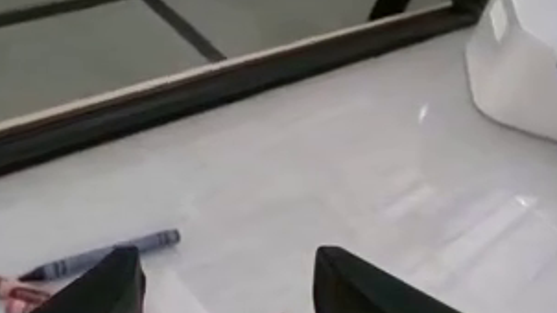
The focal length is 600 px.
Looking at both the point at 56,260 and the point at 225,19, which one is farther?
the point at 225,19

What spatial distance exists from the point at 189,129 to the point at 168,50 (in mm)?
1472

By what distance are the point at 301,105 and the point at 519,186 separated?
172 mm

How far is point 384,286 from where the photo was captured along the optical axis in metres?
0.09

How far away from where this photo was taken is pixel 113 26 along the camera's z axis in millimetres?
1830

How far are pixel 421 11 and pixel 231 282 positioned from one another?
0.41m

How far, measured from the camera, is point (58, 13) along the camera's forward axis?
179.0 cm

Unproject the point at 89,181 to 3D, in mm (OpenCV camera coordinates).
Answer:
(-113, 15, 344)

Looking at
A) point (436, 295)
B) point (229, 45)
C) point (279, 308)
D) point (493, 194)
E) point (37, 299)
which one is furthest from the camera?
point (229, 45)

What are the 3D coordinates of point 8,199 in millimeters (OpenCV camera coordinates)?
(-151, 24, 315)

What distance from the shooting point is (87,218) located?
1.062 ft

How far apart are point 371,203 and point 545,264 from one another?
119 millimetres

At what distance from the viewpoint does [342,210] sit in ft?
1.30

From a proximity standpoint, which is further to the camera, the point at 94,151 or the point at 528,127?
the point at 528,127

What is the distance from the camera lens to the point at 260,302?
322 millimetres

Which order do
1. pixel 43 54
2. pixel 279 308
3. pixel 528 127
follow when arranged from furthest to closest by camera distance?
pixel 43 54 > pixel 528 127 > pixel 279 308

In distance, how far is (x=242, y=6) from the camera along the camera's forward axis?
6.993ft

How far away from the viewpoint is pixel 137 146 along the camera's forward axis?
380 mm

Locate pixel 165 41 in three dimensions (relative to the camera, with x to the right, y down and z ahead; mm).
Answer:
(-360, -362, 1857)

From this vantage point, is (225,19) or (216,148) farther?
(225,19)

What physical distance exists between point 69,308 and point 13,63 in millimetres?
1658

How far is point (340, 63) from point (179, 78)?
157mm

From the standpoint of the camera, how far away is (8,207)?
31.1 centimetres
